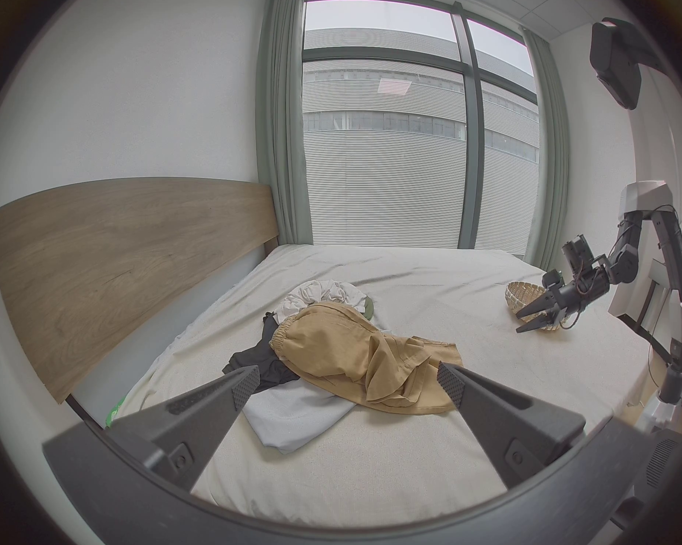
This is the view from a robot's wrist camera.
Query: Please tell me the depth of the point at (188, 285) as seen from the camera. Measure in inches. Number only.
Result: 22
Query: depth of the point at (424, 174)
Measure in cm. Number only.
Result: 136
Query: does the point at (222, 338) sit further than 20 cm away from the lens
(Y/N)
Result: Y.
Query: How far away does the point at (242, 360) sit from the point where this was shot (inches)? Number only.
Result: 14
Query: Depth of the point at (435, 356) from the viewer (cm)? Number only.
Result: 42
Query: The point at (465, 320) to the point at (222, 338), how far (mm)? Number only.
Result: 763
